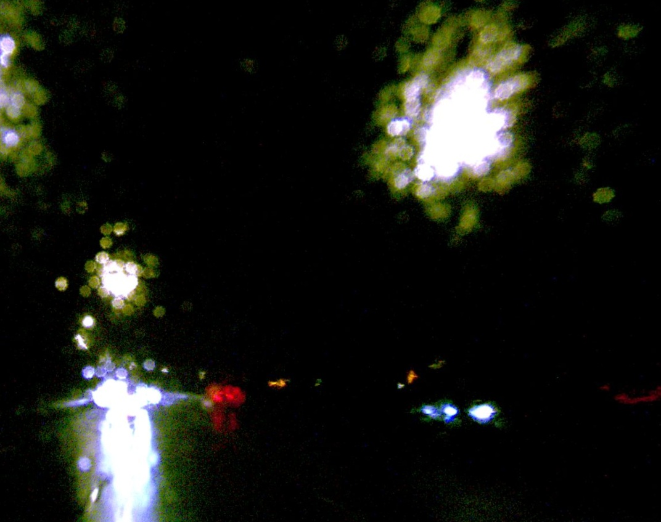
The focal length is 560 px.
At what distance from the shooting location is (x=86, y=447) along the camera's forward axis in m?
14.1

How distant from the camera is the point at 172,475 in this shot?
9.50 metres

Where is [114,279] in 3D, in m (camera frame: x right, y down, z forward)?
(-14.10, 0.65, 34.49)

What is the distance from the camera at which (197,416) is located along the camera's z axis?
1134 inches

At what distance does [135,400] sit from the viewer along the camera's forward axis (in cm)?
3594

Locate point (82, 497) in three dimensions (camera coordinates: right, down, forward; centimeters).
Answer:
(-384, 351, 759)

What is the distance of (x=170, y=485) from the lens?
8611 millimetres

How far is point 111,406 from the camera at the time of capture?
38.7 meters

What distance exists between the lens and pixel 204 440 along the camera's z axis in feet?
52.7

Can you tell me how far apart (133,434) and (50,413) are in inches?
504

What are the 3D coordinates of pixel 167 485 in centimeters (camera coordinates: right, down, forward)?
(-275, 363, 857)

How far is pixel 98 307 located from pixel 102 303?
107 cm

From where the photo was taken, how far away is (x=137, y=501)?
24.0 ft

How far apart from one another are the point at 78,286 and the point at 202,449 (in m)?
23.9

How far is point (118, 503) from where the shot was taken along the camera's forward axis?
7.14 m

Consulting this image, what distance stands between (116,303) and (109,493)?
2237 cm
